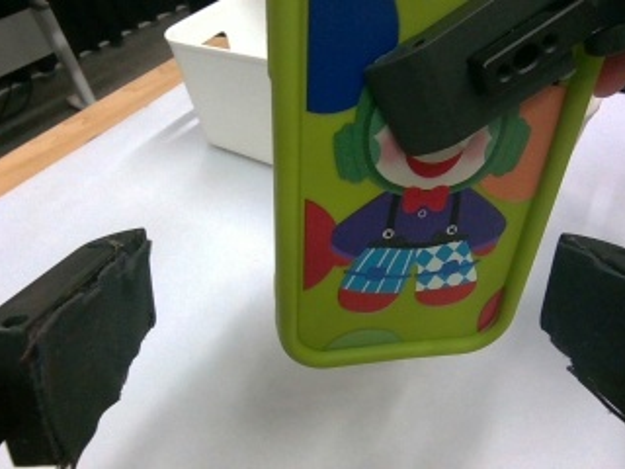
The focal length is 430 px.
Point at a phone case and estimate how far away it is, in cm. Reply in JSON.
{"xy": [411, 231], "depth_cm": 11.5}
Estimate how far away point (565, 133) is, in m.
0.10
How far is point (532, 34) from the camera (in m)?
0.08
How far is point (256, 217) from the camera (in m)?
0.30
